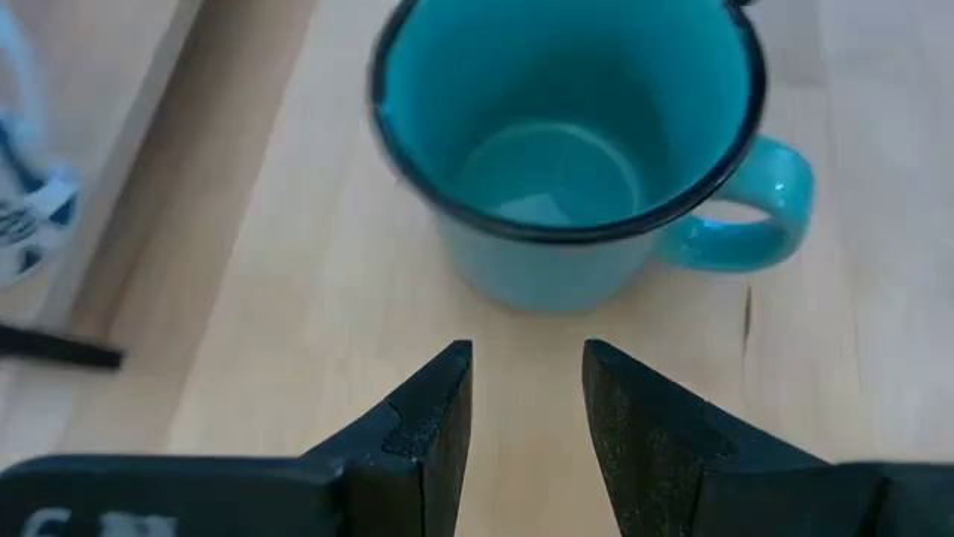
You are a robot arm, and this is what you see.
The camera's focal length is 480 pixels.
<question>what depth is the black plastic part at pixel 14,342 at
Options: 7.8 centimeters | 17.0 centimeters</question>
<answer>17.0 centimeters</answer>
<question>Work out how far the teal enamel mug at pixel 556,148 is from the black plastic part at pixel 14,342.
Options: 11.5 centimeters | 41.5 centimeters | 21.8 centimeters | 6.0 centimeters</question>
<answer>21.8 centimeters</answer>
